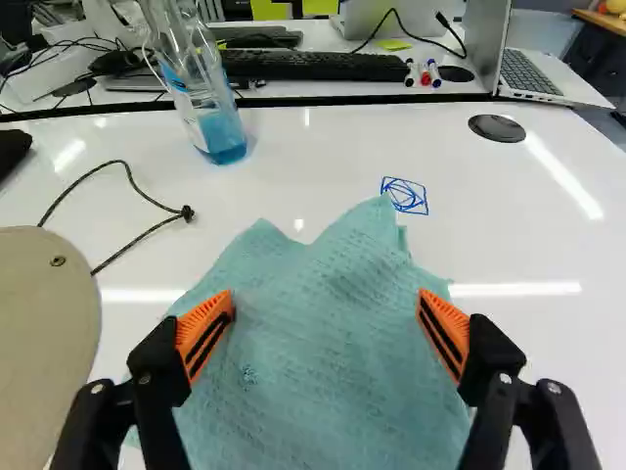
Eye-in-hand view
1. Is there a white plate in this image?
No
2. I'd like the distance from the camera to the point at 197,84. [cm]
Approx. 24.7 cm
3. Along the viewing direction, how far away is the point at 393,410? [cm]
Approx. 15.1 cm
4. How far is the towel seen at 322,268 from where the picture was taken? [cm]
Approx. 18.0 cm
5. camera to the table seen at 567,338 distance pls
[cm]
Approx. 18.8 cm
